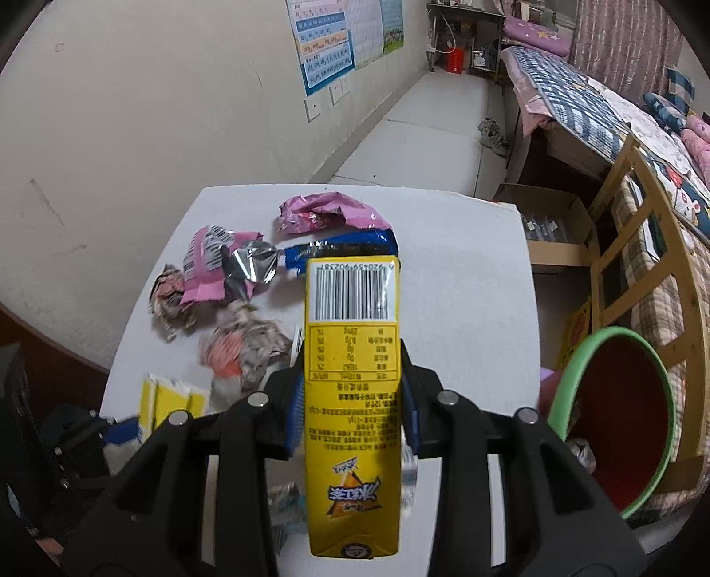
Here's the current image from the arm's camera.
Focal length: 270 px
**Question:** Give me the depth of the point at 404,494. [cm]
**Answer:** It's 15.5 centimeters away.

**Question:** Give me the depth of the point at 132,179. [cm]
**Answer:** It's 38.8 centimeters away.

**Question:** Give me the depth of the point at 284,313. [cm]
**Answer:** It's 29.4 centimeters away.

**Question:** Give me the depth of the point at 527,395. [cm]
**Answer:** It's 21.4 centimeters away.

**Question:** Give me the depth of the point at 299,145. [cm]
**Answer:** It's 86.0 centimeters away.

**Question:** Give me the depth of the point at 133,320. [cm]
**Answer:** It's 31.0 centimeters away.

